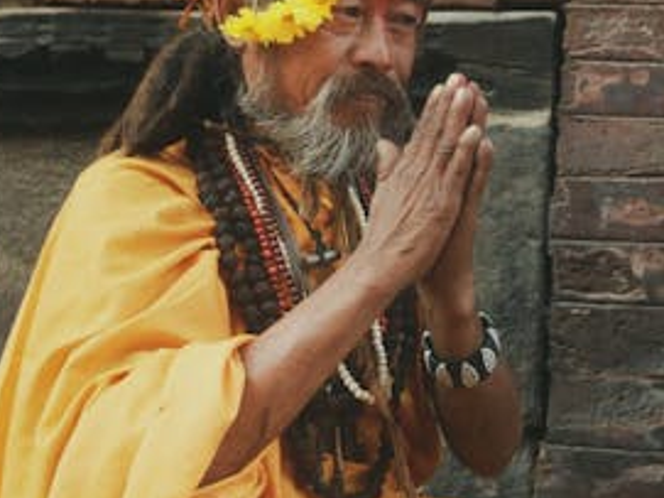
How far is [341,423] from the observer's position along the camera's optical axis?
2472 millimetres

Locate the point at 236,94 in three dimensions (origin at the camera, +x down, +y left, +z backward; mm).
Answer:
(-265, 164, -2580)

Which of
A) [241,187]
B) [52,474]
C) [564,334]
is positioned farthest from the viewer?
[564,334]

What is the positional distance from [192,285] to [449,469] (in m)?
1.14

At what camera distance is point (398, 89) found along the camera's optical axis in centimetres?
248

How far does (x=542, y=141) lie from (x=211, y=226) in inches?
42.7

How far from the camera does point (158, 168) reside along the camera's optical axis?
8.00 ft

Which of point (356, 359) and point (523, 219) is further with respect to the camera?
point (523, 219)

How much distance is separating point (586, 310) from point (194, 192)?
1.04 metres

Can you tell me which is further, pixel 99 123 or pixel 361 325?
pixel 99 123

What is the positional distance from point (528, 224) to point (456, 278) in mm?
875

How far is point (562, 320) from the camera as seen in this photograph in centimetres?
312

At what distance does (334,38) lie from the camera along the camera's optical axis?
97.2 inches

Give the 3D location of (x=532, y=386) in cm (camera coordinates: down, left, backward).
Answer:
(29, -43, -315)

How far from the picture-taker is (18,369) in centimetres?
223

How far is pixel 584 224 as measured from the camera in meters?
3.15

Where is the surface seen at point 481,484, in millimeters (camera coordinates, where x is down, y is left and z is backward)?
(509, -323, -3170)

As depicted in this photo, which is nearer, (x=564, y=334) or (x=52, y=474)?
(x=52, y=474)

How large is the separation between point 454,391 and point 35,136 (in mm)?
1531

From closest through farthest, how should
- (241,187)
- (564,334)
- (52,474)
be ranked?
(52,474) < (241,187) < (564,334)

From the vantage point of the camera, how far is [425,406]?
8.71 ft

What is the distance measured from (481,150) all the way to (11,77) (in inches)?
65.1

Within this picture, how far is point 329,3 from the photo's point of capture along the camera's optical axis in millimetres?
2428
